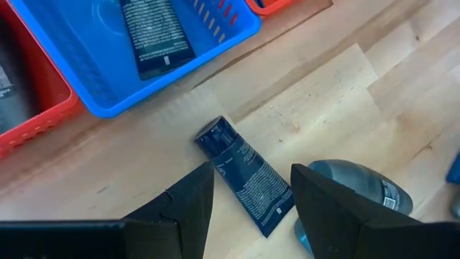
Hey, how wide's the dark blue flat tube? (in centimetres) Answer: 3
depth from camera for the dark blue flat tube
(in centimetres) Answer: 17
